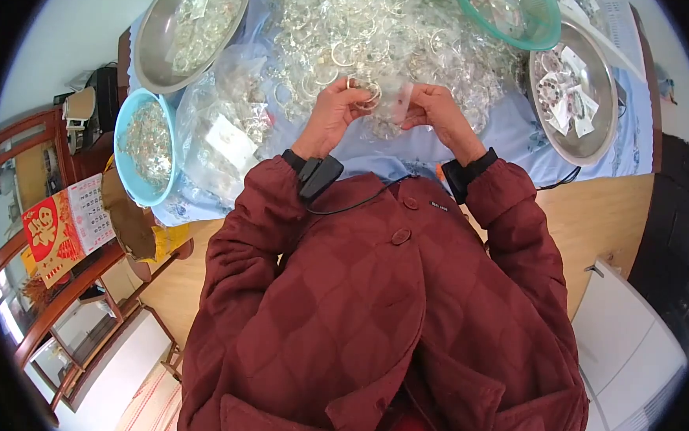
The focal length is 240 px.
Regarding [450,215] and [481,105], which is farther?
[481,105]

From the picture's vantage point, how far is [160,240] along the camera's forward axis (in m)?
0.838

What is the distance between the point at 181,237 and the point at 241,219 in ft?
3.082

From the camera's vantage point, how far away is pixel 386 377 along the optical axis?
0.329ft

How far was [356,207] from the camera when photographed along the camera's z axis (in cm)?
31.5

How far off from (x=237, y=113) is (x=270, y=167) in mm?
249

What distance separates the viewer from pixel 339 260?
22.6 cm

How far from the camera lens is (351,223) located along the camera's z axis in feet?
0.955

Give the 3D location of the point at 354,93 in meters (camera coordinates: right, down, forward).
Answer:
(0.013, -0.177, 0.319)

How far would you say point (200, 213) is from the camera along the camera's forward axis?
2.023 feet

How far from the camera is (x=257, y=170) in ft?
1.047

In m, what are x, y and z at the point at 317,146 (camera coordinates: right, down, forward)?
(-0.039, -0.097, 0.330)

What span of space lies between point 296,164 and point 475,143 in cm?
24.9

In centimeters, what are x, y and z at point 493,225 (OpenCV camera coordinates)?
(19.8, 1.4, 27.7)

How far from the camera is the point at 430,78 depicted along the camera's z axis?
0.384 metres

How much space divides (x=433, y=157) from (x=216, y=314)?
486 millimetres

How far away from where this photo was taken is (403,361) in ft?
0.361

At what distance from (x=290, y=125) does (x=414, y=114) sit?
10.72 inches

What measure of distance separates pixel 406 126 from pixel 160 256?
1176 millimetres
